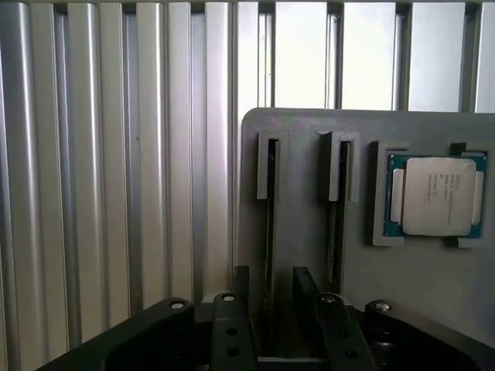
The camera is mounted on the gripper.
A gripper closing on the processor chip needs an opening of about 3.8cm.
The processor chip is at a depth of 16.1cm.
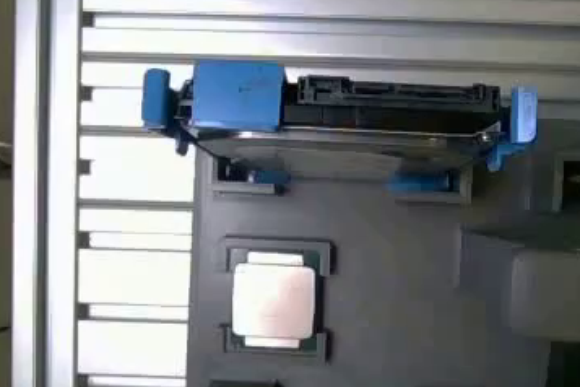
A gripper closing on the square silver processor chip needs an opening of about 4.2cm.
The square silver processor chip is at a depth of 32.9cm.
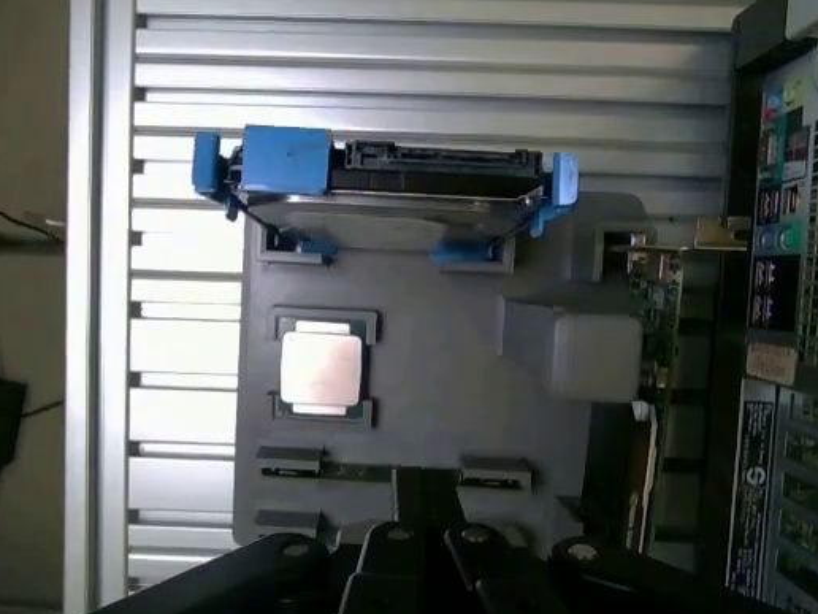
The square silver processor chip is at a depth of 32.9cm.
